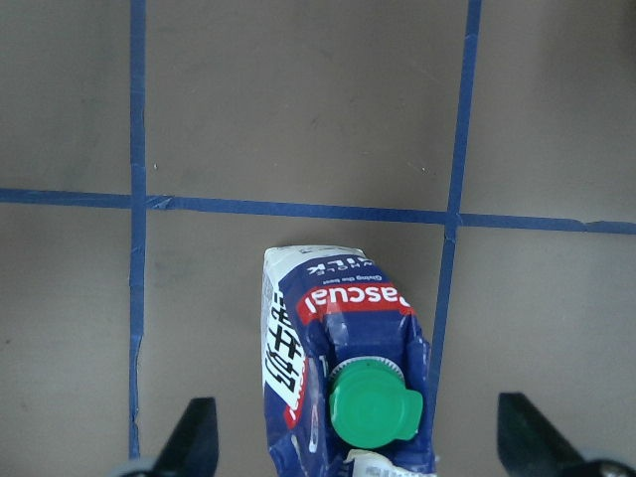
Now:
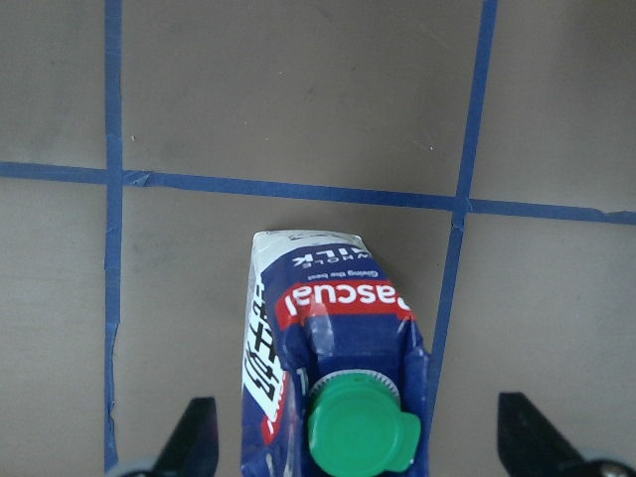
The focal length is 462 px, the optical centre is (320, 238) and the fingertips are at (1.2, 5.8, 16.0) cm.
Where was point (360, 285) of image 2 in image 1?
[367, 287]
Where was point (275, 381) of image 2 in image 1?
[295, 374]
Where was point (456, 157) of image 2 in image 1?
[446, 176]
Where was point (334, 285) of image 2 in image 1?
[345, 288]
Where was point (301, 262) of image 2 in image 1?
[315, 271]
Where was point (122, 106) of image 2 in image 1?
[146, 139]
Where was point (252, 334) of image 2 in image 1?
[272, 336]
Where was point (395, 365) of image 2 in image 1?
[399, 352]
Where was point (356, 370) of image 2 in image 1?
[367, 356]
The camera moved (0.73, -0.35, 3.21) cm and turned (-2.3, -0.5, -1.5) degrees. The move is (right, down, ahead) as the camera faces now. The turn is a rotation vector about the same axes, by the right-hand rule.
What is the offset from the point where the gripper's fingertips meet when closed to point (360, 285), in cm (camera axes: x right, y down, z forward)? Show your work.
In image 1: (367, 287)
Lens distortion: small
Corrected for the turn = (367, 287) rotated by (2.3, 0.5, 1.5) degrees = (370, 270)
Disparity in y = 270 − 285 = -15 px
Pixels from centre = 270 − 238 = 32 px
Depth = (focal length × move down − pixels from centre × move ahead) / disparity = (462 × (-0.35) − 32 × 3.21) / (-15) = (-161.7 − 102.72) / (-15) = -264.42 / (-15) = 17.6 cm
Right of the camera = (x − centre x) × depth / focal length = (360 − 320) × 17.6 / 462 = 1.5 cm
Down from the camera = (y − centre y) × depth / focal length = (285 − 238) × 17.6 / 462 = 1.8 cm
Offset = (right, down, depth) − fingertips = (1.5, 1.8, 17.6) − (1.2, 5.8, 16.0) = (0.3, -4.0, 1.6) cm
Is that point where the fingertips would close? no
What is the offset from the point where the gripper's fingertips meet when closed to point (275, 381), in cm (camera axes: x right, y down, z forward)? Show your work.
In image 1: (295, 374)
Lens distortion: small
Corrected for the turn = (295, 374) rotated by (2.3, 0.5, 1.5) degrees = (296, 353)
Disparity in y = 353 − 381 = -28 px
Pixels from centre = 353 − 238 = 115 px
Depth = (focal length × move down − pixels from centre × move ahead) / disparity = (462 × (-0.35) − 115 × 3.21) / (-28) = (-161.7 − 369.15) / (-28) = -530.85 / (-28) = 19.0 cm
Right of the camera = (x − centre x) × depth / focal length = (275 − 320) × 19.0 / 462 = -1.9 cm
Down from the camera = (y − centre y) × depth / focal length = (381 − 238) × 19.0 / 462 = 5.9 cm
Offset = (right, down, depth) − fingertips = (-1.9, 5.9, 19.0) − (1.2, 5.8, 16.0) = (-3.1, 0.1, 3.0) cm
Is that point where the fingertips would close? no
